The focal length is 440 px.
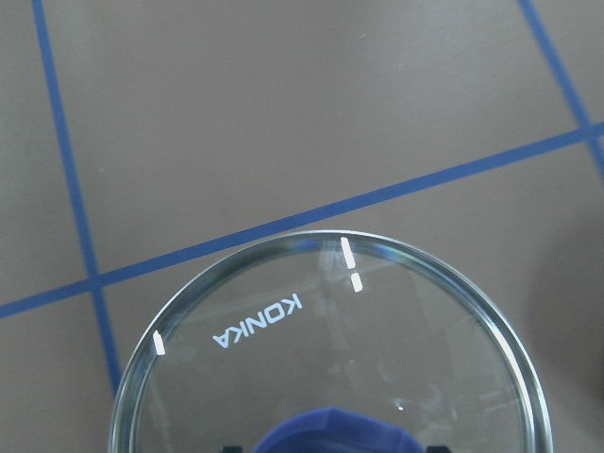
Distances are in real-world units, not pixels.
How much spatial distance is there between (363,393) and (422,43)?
0.273 metres

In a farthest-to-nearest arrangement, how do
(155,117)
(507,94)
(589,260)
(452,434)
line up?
(155,117), (507,94), (589,260), (452,434)

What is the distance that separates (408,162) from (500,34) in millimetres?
128

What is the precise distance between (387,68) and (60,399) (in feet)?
1.207

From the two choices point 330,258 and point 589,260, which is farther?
point 589,260

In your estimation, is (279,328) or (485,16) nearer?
(279,328)

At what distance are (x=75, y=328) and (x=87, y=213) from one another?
93 mm

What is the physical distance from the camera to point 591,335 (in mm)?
310

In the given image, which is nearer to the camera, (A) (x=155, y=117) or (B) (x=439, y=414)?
(B) (x=439, y=414)

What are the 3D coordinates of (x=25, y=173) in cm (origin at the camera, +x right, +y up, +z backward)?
(-23.4, 4.7, -37.1)

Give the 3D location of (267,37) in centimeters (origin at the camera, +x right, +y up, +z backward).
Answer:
(-2.9, 16.0, -36.7)

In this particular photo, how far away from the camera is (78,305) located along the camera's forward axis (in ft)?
1.149

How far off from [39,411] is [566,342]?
401 millimetres

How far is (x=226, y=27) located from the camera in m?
0.371

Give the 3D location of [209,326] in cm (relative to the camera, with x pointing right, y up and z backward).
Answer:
(-4.6, -4.9, -22.0)

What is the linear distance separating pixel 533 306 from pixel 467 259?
0.057 meters

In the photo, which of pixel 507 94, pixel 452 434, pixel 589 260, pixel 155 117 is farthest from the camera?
pixel 155 117

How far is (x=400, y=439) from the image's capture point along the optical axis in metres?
0.154

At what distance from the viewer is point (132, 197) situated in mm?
358

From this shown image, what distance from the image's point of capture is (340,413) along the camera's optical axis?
0.160 m

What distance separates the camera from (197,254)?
1.137 feet

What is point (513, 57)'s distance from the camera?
0.344 m

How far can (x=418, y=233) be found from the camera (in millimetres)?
333
